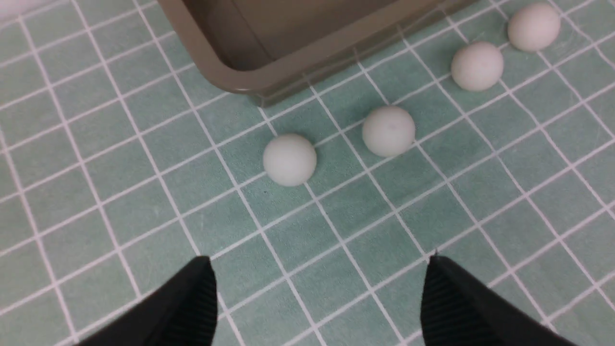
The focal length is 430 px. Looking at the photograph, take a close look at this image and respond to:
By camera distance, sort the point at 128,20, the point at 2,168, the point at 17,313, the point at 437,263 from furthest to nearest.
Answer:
the point at 128,20 → the point at 2,168 → the point at 17,313 → the point at 437,263

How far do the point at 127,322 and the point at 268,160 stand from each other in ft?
0.765

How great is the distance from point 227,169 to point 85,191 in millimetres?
107

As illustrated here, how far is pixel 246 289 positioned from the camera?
0.308 m

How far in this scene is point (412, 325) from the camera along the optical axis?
0.991 feet

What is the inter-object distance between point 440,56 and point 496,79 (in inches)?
2.21

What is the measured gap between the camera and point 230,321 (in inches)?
11.81

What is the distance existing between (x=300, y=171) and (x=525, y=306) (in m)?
0.185

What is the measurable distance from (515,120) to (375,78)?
12.1 centimetres

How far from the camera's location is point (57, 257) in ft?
1.027

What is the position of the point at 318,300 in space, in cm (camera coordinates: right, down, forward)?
(0.6, 8.6, 30.6)

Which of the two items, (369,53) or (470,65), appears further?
(369,53)

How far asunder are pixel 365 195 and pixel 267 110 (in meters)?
0.107

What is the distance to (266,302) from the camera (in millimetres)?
305

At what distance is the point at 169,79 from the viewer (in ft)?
1.214

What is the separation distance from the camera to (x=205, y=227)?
0.323 metres

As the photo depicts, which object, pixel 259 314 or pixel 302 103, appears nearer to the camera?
pixel 259 314

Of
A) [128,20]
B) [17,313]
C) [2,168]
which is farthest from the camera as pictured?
[128,20]

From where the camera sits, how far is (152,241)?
0.318 m

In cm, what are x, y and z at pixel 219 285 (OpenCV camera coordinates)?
(-6.4, 7.6, 30.8)

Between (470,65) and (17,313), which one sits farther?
(470,65)

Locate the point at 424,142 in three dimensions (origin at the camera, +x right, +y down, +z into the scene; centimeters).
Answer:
(9.3, -2.9, 35.1)

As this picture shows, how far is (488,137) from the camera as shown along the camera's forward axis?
0.354 metres
